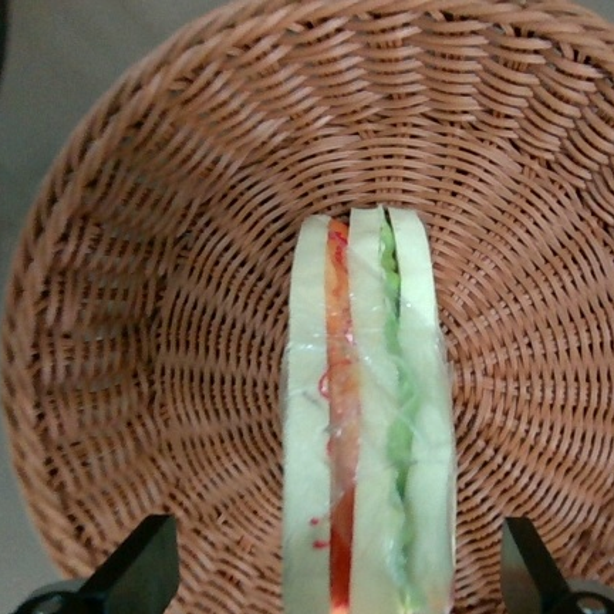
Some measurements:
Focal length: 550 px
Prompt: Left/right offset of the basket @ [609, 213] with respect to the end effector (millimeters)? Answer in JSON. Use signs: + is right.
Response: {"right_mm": 103}

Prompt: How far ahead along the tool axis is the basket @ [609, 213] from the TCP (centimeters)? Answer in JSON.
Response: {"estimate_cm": 7}

